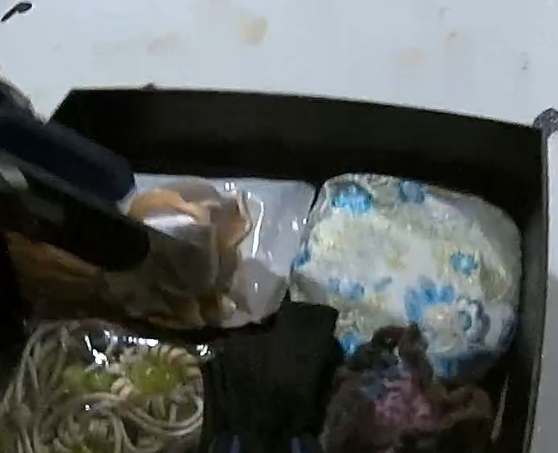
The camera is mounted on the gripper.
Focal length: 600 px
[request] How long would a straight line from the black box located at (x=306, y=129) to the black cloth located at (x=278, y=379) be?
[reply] Approximately 0.118 metres
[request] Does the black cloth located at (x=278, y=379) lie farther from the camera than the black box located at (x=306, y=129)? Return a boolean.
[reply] False
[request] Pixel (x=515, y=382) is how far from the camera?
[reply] Approximately 0.163 metres
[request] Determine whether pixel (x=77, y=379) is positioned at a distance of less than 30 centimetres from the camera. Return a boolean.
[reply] True
